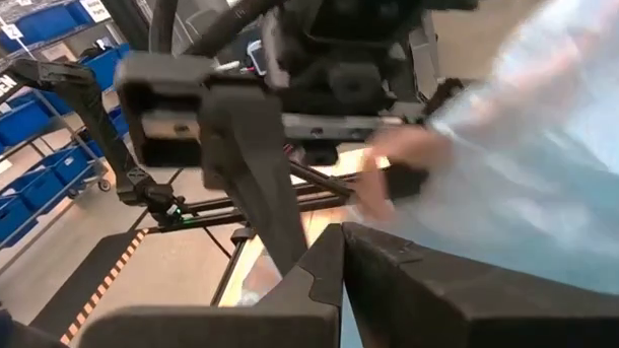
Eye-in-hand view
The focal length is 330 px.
At what distance from the camera does pixel [43, 198] appear?
1: 1.3 m
2: 1.9 m
3: 0.8 m
4: 3.0 m
Answer: 4
What is the distance between the camera and pixel [55, 285]?
1: 2.3 m
2: 3.3 m
Answer: 1
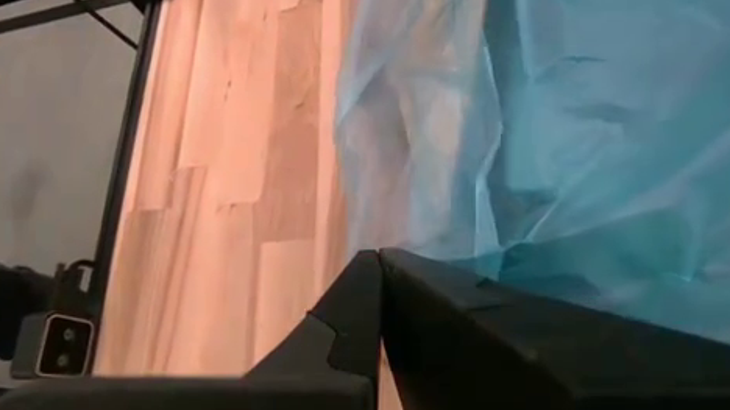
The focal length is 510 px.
At what distance from the camera does pixel [289, 5] appear?
1: 0.7 m
2: 0.5 m
Answer: 2
What is the distance between the camera and pixel [28, 376]?
1: 0.2 m
2: 0.3 m
3: 0.7 m
Answer: 2
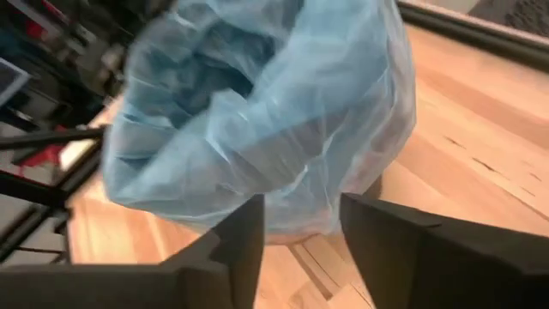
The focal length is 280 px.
At what distance from the camera does pixel [21, 69] appear?
1: 8.2 m
2: 17.1 m
3: 1.9 m
4: 4.0 m
Answer: 3
What is the distance between the camera and pixel [106, 77]?
1: 0.2 m
2: 0.3 m
Answer: 2
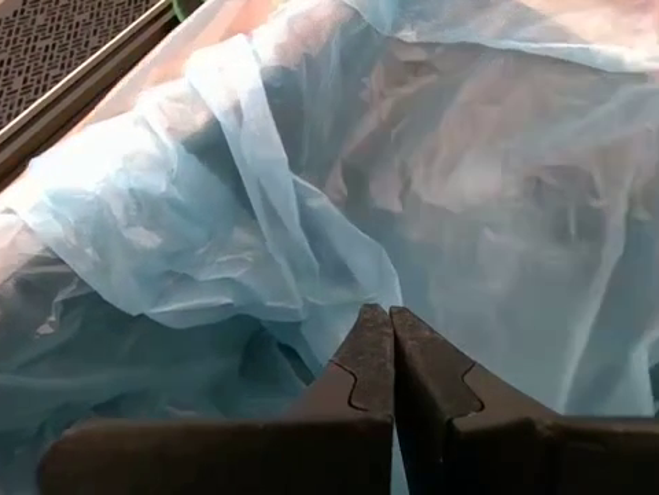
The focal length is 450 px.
At what distance from the camera does pixel [275, 233] appear? No need to be exact.
Answer: 0.1 m
